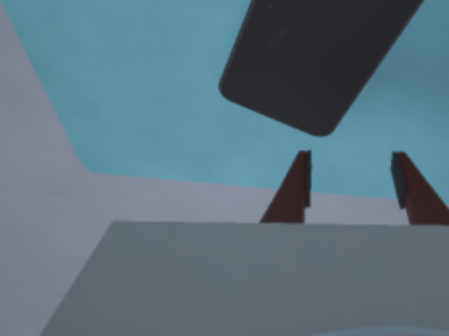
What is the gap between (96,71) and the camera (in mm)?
252

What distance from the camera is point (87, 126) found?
28.9 centimetres

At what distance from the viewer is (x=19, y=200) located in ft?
1.237

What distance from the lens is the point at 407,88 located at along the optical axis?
201 millimetres

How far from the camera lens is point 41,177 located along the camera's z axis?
0.346 m

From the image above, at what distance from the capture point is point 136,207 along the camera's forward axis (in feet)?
1.133

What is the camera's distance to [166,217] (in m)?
0.346

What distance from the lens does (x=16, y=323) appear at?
583 millimetres

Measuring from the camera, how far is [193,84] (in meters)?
0.239
